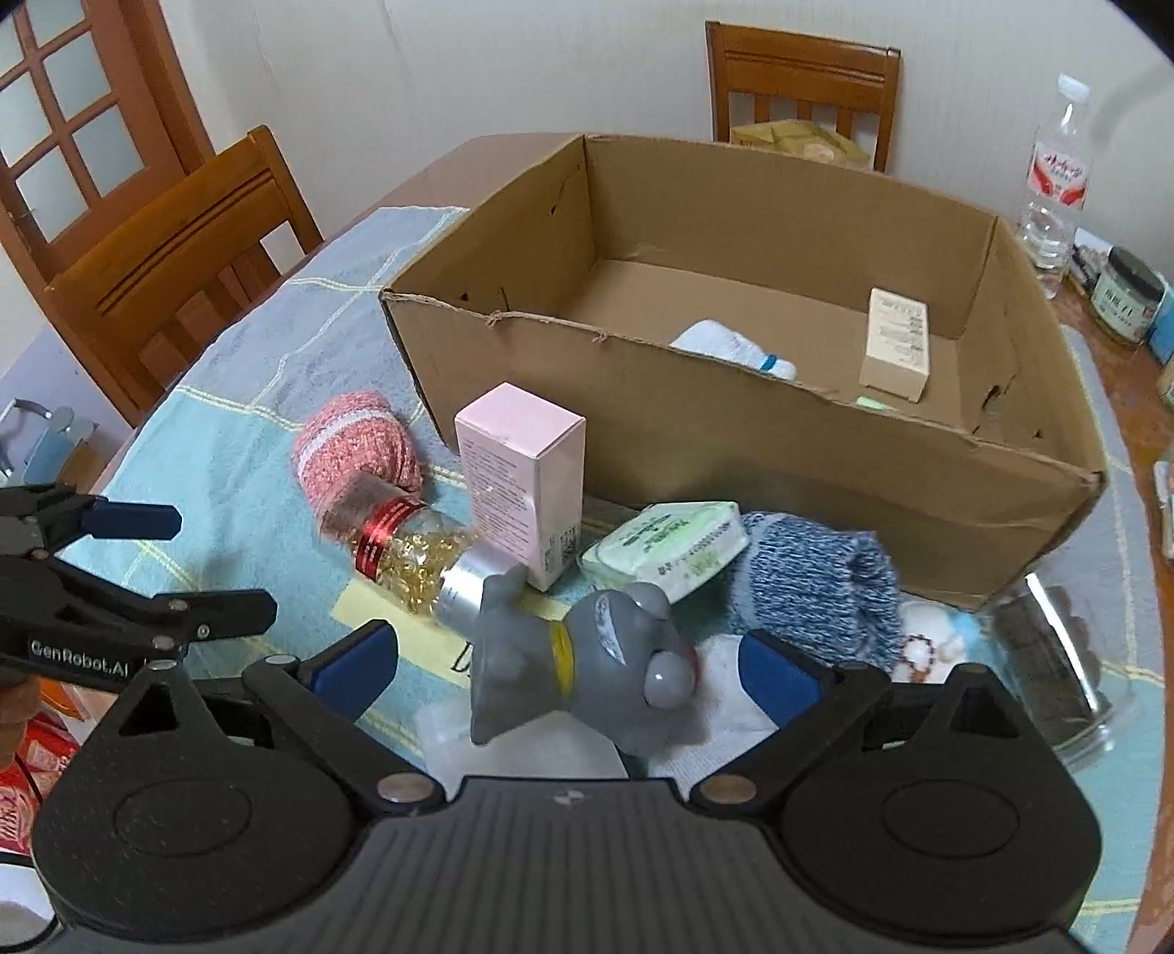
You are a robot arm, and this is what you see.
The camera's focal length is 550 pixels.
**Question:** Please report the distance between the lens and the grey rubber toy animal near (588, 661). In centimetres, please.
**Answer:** ~14.5 cm

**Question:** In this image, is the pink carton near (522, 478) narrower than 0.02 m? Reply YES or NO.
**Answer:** NO

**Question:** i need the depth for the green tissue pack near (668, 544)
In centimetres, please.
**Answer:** ~18.4 cm

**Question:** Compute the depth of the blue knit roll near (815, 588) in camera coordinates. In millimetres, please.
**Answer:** ~160 mm

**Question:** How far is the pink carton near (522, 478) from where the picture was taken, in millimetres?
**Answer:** ~189 mm

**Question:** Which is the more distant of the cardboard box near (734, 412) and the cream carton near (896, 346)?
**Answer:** The cream carton

